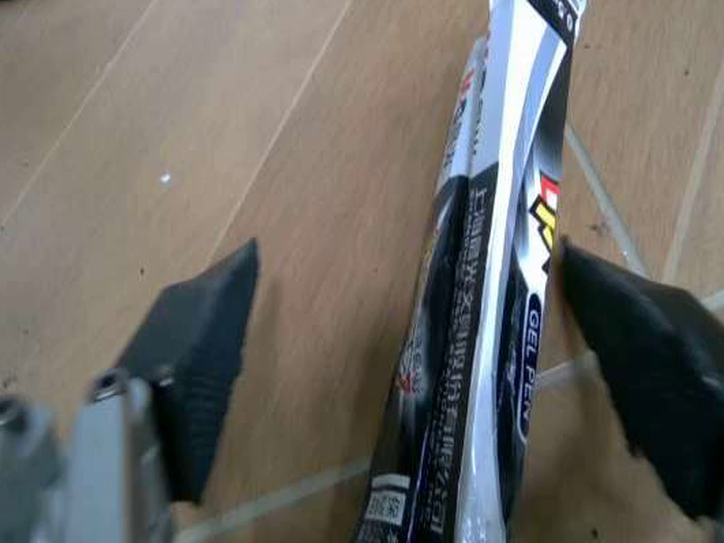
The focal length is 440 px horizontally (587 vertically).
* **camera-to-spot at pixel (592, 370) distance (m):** 0.122
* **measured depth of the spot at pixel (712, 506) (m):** 0.079
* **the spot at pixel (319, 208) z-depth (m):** 0.172
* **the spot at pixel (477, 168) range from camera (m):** 0.117
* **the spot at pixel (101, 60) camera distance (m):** 0.261
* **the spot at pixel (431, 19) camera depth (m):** 0.186
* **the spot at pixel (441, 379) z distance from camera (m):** 0.106
